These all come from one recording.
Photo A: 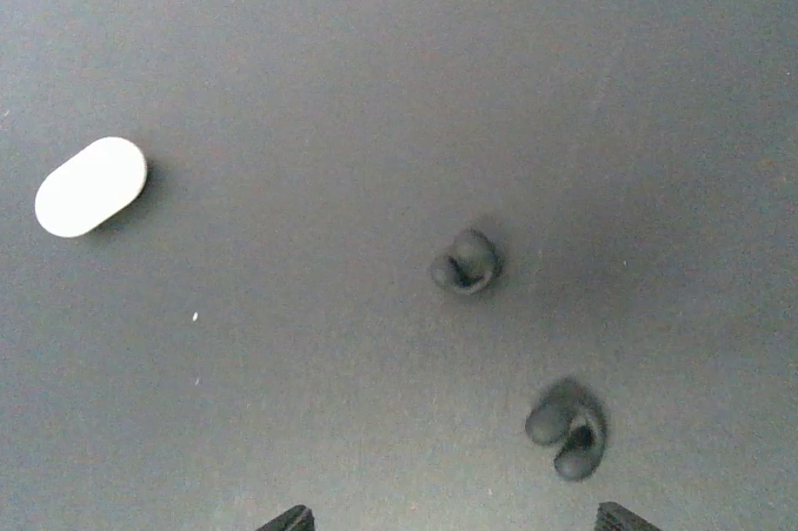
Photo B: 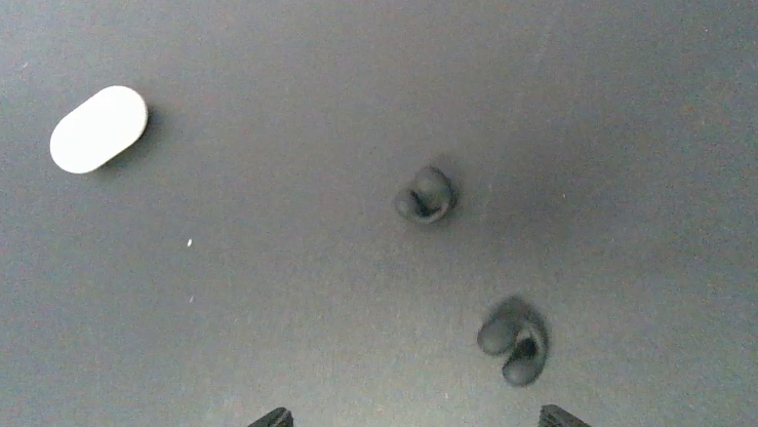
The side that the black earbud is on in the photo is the right.
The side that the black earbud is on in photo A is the right.
